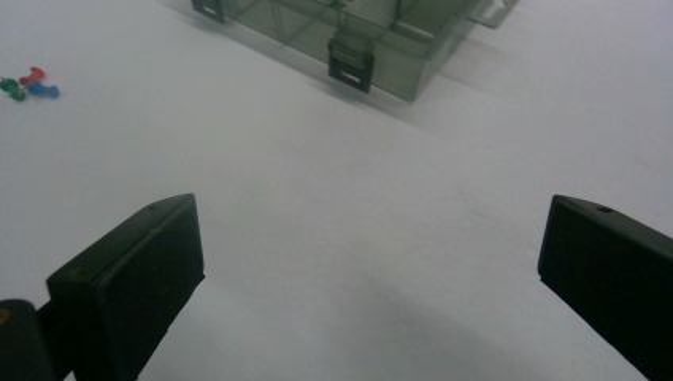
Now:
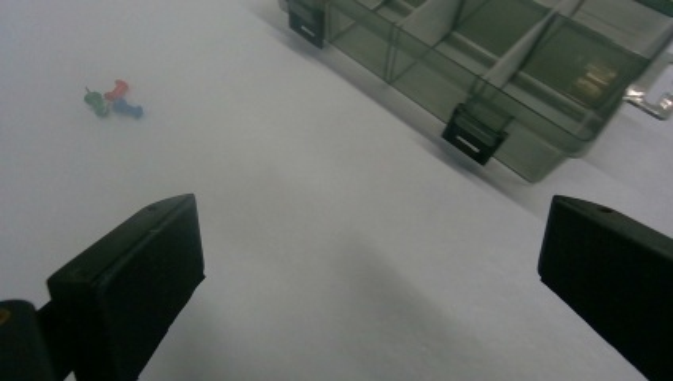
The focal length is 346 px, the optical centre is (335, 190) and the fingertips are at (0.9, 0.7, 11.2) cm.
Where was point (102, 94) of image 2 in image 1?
[17, 80]
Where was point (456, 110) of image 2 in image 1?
[329, 45]
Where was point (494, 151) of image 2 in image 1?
[370, 77]
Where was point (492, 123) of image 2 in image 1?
[357, 46]
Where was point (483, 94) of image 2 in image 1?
[348, 25]
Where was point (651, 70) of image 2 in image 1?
out of view
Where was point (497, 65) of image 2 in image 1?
[355, 1]
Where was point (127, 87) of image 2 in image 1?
[43, 73]
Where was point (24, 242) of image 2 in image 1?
out of view
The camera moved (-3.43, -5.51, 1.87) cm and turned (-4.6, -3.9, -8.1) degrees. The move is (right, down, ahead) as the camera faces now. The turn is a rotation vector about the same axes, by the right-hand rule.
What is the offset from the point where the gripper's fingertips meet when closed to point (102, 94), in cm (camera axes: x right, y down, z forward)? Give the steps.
In image 1: (17, 80)
Lens distortion: small
With the camera's turn undone = (17, 80) rotated by (4.6, 3.9, 8.1) degrees = (68, 14)
Shift in y = 14 - 94 = -80 px
Pixels from centre = 14 - 190 = -176 px
Depth = (focal length × move down - pixels from centre × move ahead) / shift = (346 × (-5.51) - (-176) × 1.87) / (-80) = (-1906.46 - (-329.12)) / (-80) = -1577.34 / (-80) = 19.7 cm
Right of the camera ≈ -13.4 cm
Down from the camera ≈ -5.5 cm
From the fingertips = (right, down, depth) - fingertips = (-13.4, -5.5, 19.7) - (0.9, 0.7, 11.2) = (-14.3, -6.2, 8.5) cm
Would the fingertips close on that exact spot? no
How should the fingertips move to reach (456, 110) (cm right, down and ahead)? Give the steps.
In image 1: (329, 45)
Lens distortion: small
With the camera's turn undone = (329, 45) rotated by (4.6, 3.9, 8.1) degrees = (376, 13)
Shift in y = 13 - 110 = -97 px
Pixels from centre = 13 - 190 = -177 px
Depth = (focal length × move down - pixels from centre × move ahead) / shift = (346 × (-5.51) - (-177) × 1.87) / (-97) = (-1906.46 - (-330.99)) / (-97) = -1575.47 / (-97) = 16.2 cm
Right of the camera = (x - centre x) × depth / focal length = (456 - 335) × 16.2 / 346 = 5.7 cm
Down from the camera = (y - centre y) × depth / focal length = (110 - 190) × 16.2 / 346 = -3.7 cm
From the fingertips = (right, down, depth) - fingertips = (5.7, -3.7, 16.2) - (0.9, 0.7, 11.2) = (4.8, -4.4, 5.0) cm
Would the fingertips close on that exact spot? no
